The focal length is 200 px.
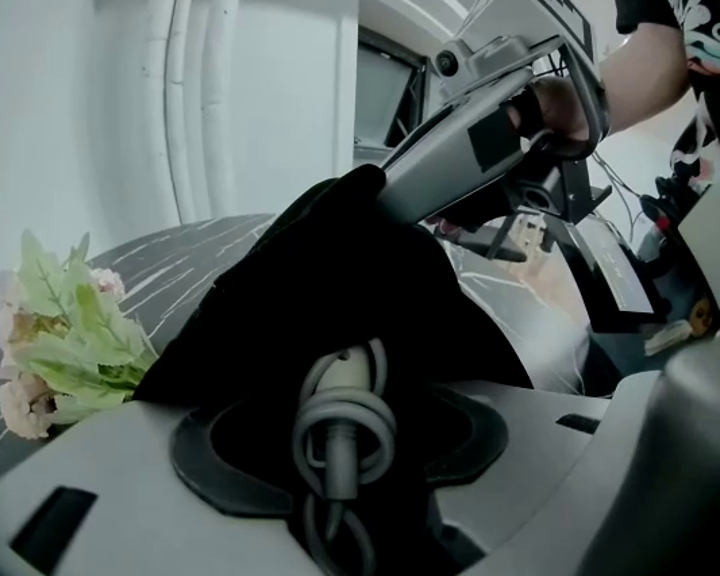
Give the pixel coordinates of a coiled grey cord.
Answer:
(341, 442)

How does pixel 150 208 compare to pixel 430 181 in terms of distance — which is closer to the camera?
pixel 430 181

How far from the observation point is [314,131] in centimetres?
74.1

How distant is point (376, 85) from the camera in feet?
3.693

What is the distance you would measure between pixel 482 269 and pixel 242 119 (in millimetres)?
861

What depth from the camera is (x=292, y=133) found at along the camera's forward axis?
2.226ft

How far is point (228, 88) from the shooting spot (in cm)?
35.9

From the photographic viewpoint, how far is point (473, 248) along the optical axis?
1184 mm

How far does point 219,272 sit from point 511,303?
35.2 centimetres

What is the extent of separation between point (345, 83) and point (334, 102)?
0.114 metres

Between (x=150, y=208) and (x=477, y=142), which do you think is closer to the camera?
(x=477, y=142)

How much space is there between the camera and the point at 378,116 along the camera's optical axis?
139.1cm

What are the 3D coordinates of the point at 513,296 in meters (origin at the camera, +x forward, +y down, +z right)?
(0.231, 0.014, 0.194)

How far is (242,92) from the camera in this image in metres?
0.465

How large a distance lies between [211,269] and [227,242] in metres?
0.087

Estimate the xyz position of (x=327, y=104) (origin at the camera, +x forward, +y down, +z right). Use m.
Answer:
(0.709, -0.825, -0.128)

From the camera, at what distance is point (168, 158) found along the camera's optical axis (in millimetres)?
355

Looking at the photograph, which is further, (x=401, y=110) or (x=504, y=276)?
(x=401, y=110)
